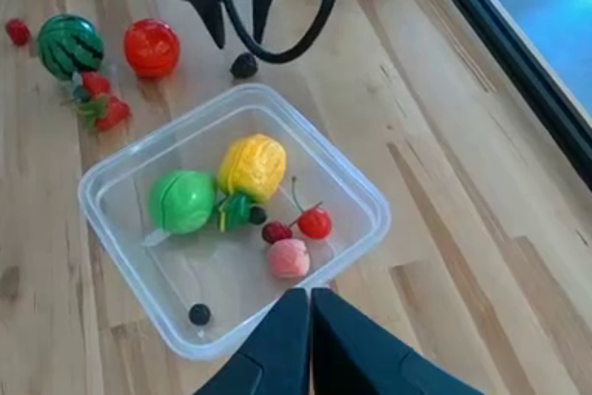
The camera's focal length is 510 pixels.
Which of the dark berry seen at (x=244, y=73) or the green round fruit seen at (x=68, y=39) does not have the other one to its right, from the camera's view? The dark berry
If this picture were rotated 90 degrees clockwise, which of the dark berry or the yellow fruit seen at (x=253, y=162) would be further left? The yellow fruit
Were the wrist camera rolled upside down about its lens axis, would the green round fruit seen at (x=68, y=39) show up to the right or left of the dark berry? Right
If this photo were turned upside down, which would then appear lower in it: the dark berry or the yellow fruit seen at (x=253, y=162)? The dark berry
